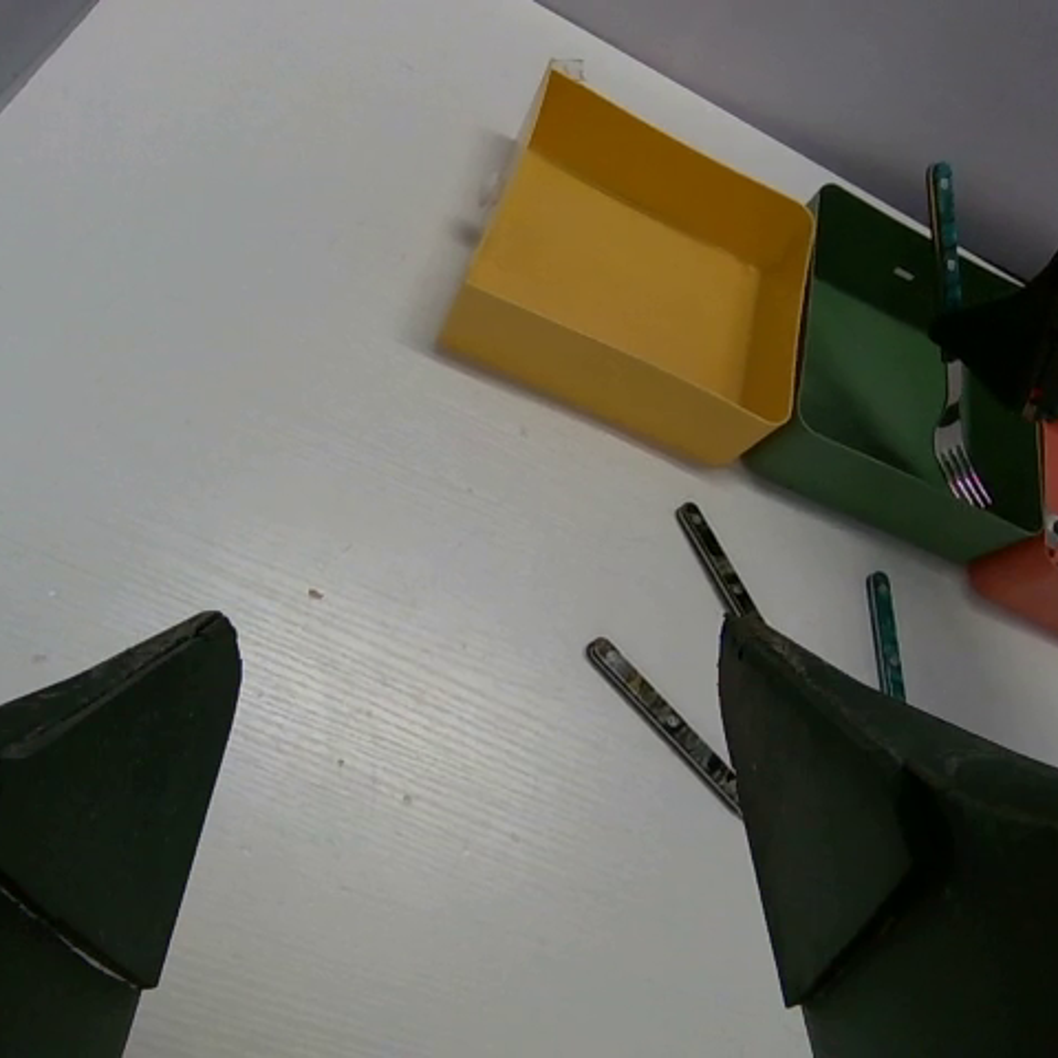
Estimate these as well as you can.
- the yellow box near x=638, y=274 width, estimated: 0.21 metres
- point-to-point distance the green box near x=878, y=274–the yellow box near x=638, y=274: 0.18 metres
